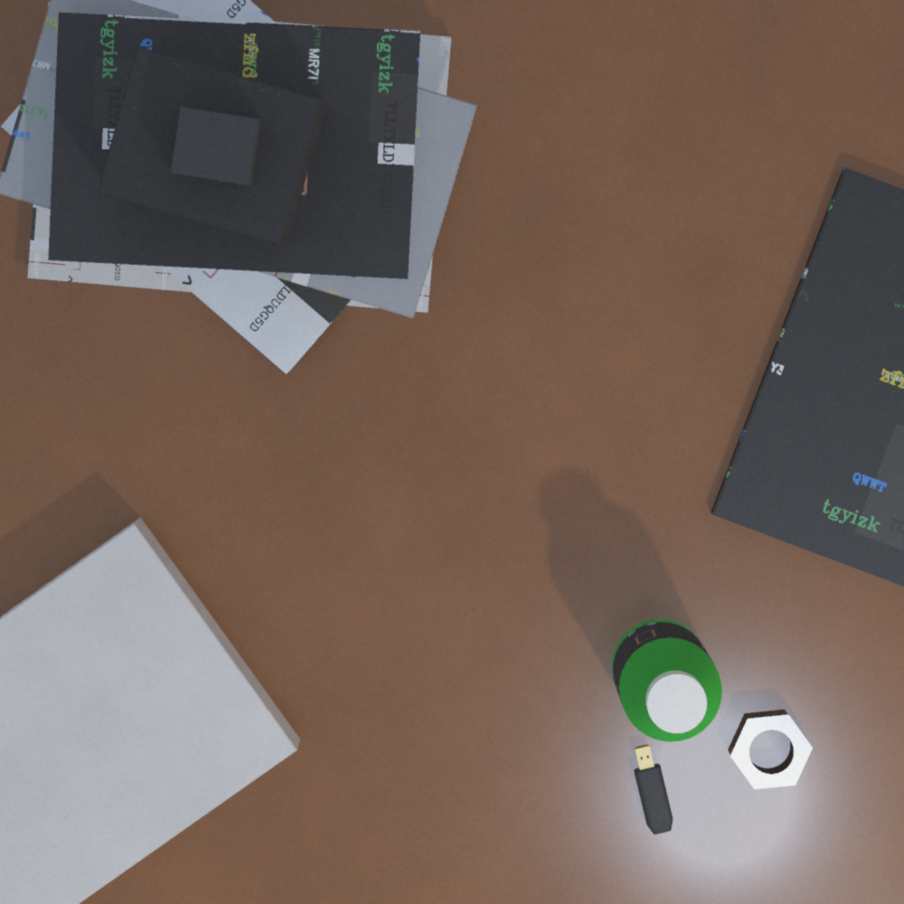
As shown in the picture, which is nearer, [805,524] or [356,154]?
[356,154]

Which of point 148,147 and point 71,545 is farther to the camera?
point 71,545

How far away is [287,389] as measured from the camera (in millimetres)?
1671

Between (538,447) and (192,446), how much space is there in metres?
0.188

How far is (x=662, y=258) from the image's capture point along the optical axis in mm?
1665

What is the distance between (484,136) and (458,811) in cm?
36.9

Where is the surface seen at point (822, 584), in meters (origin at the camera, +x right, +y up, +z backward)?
(0.202, -0.072, -1.679)

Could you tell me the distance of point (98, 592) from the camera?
64.67 inches

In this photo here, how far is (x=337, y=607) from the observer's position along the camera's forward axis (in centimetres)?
167.9

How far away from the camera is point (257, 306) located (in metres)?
1.625

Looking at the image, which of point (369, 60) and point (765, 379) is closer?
point (369, 60)

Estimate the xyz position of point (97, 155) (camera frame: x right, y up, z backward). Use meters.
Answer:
(-0.177, 0.149, -1.539)

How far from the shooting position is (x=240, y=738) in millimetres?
1648

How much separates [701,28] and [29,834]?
565 mm

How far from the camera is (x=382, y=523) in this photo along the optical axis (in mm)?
1676

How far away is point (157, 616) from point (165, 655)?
2.1cm

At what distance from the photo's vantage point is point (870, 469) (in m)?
1.664

